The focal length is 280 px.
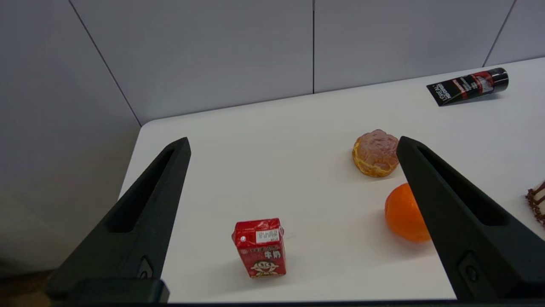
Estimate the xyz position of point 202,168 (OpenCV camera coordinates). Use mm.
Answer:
(-135, 21, 499)

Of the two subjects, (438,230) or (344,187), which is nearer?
(438,230)

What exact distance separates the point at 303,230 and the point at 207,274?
0.142m

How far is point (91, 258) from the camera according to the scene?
66 millimetres

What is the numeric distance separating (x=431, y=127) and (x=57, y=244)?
120.0 cm

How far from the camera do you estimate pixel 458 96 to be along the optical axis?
54.8 centimetres

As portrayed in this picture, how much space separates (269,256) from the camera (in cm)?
31.5

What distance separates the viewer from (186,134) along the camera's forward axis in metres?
0.570

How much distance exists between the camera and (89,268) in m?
0.063

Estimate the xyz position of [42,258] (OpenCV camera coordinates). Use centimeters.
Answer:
(-87.1, 37.7, 101.4)

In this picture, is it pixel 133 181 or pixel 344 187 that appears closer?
pixel 344 187

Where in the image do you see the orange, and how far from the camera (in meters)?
(402,215), 0.332 meters

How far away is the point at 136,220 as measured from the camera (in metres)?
0.084

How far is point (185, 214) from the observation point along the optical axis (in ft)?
1.419

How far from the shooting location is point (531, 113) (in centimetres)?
51.7

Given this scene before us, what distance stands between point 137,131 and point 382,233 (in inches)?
22.06

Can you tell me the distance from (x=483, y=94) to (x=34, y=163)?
1.019 meters

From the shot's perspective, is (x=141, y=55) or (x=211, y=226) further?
(x=141, y=55)
